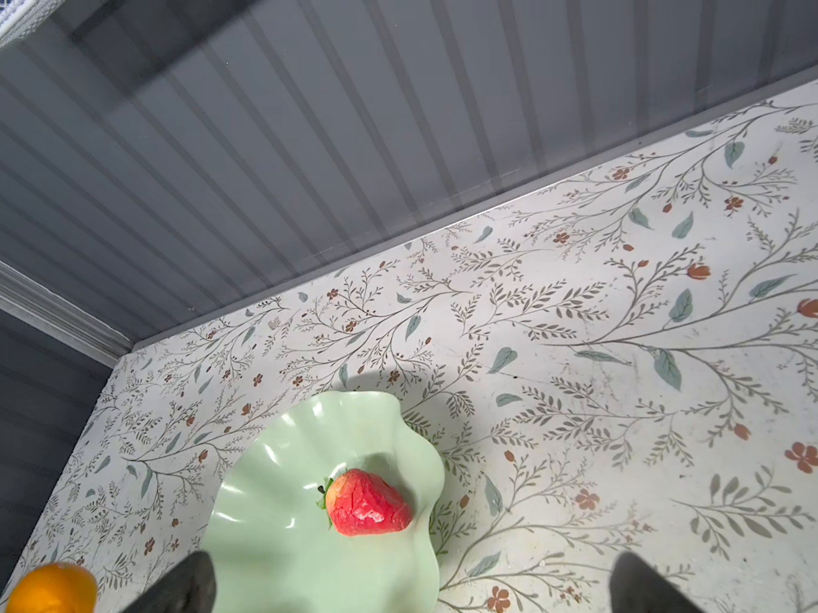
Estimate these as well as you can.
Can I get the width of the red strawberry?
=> 5.2 cm
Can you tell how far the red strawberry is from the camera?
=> 30.6 cm
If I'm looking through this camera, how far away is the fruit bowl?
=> 33.5 cm
